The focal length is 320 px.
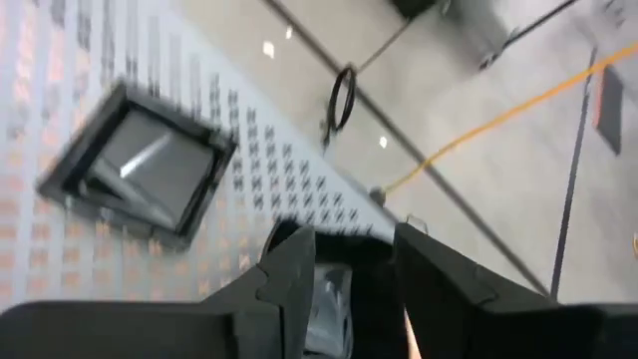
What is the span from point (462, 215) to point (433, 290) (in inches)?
73.83

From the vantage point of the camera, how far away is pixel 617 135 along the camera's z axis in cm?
313.7

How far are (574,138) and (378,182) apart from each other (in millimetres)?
2270

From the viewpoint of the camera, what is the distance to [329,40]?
5.474ft

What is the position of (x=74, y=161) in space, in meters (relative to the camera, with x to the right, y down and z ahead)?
(-0.107, -0.009, 0.139)

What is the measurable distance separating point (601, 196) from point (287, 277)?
11.484 ft

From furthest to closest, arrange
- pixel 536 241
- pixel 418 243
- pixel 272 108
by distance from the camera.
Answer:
pixel 536 241 → pixel 272 108 → pixel 418 243

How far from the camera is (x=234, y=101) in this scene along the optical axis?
20.5cm

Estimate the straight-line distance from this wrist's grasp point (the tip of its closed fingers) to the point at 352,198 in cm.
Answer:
12.2

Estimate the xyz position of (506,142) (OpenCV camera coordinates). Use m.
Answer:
(1.290, -0.271, 2.219)

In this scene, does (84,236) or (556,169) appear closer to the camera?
(84,236)

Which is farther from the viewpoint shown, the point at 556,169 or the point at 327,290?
the point at 556,169

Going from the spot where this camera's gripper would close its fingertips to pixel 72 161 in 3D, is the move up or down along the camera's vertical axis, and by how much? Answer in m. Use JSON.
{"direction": "up", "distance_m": 0.027}

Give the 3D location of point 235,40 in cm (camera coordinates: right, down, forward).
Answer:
(-36.8, -61.1, 139.3)

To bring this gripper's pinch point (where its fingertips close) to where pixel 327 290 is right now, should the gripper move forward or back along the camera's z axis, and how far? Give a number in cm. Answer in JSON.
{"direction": "forward", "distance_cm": 5.7}

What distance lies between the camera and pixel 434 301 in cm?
7.5

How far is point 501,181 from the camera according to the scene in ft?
6.750

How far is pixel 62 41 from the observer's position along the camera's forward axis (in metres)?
0.166

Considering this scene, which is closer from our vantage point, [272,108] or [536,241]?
[272,108]

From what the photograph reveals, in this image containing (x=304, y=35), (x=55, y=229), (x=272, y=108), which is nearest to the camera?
(x=55, y=229)

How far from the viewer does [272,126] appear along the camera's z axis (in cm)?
21.4

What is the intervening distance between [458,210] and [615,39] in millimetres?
4060

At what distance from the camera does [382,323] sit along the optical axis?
17.1cm

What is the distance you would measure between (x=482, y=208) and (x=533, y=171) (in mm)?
725

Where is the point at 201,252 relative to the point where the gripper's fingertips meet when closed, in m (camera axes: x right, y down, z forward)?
(-0.074, 0.020, 0.062)

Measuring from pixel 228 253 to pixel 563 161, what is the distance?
3080mm

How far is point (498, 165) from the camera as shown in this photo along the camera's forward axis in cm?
209.8
